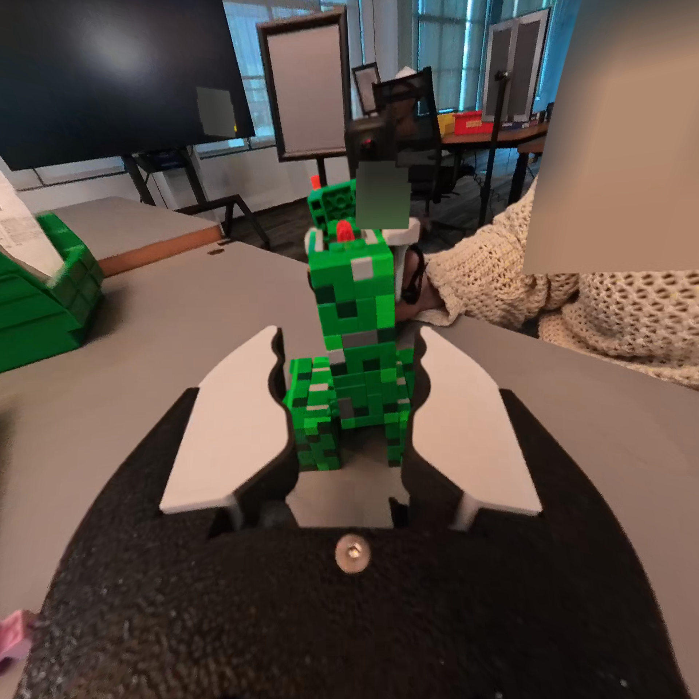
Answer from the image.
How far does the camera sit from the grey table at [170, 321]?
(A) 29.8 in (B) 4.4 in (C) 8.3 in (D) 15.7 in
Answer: (D)
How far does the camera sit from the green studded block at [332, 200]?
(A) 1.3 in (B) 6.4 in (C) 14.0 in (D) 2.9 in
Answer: (B)
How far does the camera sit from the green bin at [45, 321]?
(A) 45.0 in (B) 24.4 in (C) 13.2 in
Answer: (C)
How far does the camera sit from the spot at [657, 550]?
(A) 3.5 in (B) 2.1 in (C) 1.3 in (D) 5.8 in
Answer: (D)
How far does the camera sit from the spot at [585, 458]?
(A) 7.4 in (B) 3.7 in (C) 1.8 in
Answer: (A)
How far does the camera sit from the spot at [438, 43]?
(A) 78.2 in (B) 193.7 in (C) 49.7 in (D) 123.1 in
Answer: (B)
